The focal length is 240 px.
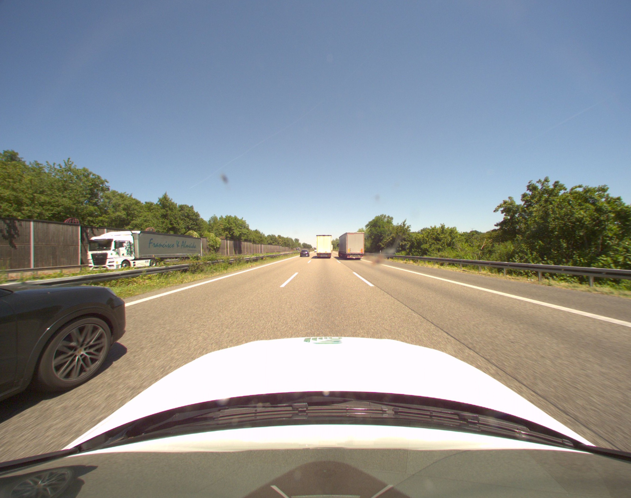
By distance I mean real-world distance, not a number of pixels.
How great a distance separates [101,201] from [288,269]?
39.2m

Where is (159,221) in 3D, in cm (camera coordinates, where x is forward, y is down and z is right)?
(4519, -486, -3071)

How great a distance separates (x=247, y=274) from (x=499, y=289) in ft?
42.0

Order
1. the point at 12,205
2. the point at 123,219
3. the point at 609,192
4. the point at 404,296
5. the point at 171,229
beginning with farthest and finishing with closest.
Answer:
the point at 171,229 → the point at 123,219 → the point at 12,205 → the point at 609,192 → the point at 404,296

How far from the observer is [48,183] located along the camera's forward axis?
26.2 m

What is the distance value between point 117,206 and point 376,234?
1838 inches

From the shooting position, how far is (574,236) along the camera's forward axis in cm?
1284

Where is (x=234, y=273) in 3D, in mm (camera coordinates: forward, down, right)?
(15664, 1679, -5641)

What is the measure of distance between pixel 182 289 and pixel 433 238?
2775 centimetres

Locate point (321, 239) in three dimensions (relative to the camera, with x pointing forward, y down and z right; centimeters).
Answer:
(3897, -133, 29)

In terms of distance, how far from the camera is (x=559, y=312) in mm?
5377

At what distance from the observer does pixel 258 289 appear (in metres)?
9.14

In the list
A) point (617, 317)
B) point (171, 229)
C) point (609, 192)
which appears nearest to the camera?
point (617, 317)

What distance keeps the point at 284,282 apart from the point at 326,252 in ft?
92.2

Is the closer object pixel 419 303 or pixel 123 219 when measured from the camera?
pixel 419 303

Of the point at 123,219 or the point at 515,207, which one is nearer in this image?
the point at 515,207

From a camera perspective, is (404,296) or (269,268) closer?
(404,296)

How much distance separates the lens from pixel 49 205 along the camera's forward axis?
88.0 feet

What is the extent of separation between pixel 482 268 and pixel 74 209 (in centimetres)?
4202

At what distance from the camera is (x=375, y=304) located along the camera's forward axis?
6.33 m

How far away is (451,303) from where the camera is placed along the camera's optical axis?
249 inches

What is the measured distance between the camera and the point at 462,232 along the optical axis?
29297mm

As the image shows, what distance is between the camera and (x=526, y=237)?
1461 centimetres
